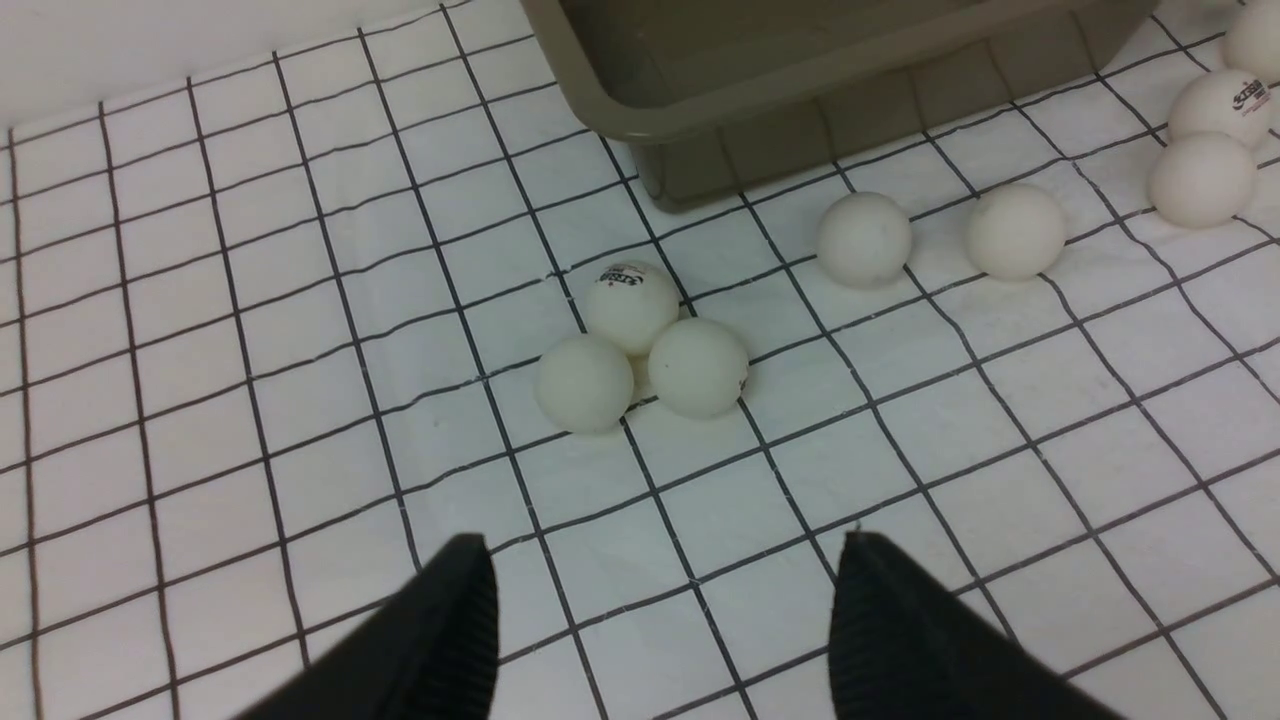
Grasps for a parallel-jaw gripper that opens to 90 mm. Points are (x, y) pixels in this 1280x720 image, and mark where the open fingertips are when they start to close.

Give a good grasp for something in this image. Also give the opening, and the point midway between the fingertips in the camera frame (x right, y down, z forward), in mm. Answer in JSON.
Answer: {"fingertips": [[940, 224], [1079, 273]], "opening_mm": 60, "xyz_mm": [158, -54, 393]}

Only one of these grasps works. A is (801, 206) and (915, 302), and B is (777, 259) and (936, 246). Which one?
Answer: B

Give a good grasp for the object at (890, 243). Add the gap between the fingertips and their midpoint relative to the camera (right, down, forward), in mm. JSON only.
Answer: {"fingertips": [[795, 262], [918, 249]], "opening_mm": 54, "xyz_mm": [93, -51, 395]}

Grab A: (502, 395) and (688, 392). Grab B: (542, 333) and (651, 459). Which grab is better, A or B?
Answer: B

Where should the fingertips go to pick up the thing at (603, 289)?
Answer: [[570, 330], [752, 414]]

